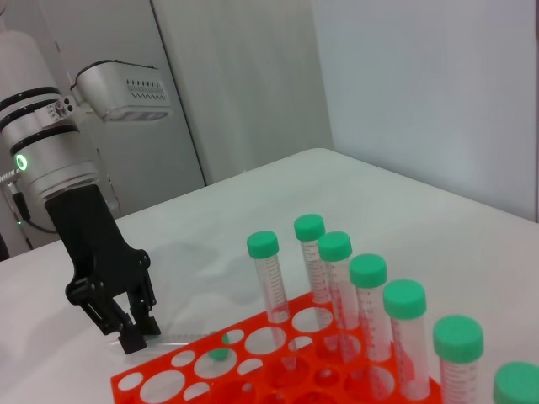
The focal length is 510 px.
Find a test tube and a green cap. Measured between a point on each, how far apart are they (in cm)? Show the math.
Test tube: at (405, 300), depth: about 25.8 cm
Green cap: at (457, 334), depth: about 23.1 cm
Gap across the image: about 1.9 cm
Depth gap = 25.8 - 23.1 = 2.7 cm
Straight-line distance = sqrt(gap across the image^2 + depth gap^2) = sqrt(1.9^2 + 2.7^2) = 3.3 cm
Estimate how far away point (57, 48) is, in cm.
200.1
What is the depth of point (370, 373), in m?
0.329
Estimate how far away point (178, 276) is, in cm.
58.0
